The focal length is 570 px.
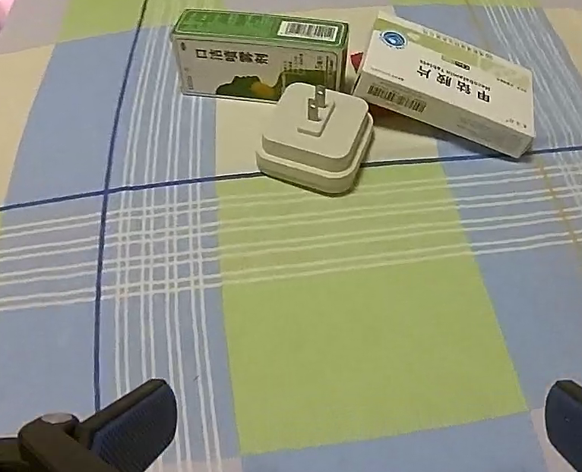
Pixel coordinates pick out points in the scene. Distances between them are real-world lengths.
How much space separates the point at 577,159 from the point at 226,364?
264 mm

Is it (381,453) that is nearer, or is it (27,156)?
(381,453)

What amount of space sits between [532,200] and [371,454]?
7.36 inches

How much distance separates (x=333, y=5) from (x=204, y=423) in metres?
0.346

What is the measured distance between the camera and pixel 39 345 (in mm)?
294

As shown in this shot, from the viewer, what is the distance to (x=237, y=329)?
0.295 meters

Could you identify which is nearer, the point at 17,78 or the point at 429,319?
the point at 429,319

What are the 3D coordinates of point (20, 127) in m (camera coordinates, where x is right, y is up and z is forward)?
(-0.203, 0.081, 0.385)

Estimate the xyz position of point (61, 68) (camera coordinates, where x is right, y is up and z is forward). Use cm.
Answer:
(-18.8, 13.5, 42.0)

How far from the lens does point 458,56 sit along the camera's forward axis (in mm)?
350

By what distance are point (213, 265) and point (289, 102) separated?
0.108 metres

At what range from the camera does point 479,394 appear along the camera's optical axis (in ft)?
0.875

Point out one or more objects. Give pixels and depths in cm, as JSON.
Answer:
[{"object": "green box", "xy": [261, 57], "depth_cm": 35.1}]

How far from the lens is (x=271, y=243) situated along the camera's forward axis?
32.4cm

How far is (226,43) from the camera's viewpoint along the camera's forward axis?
1.140 ft

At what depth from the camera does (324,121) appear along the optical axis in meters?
0.330

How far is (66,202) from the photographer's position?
1.137 feet
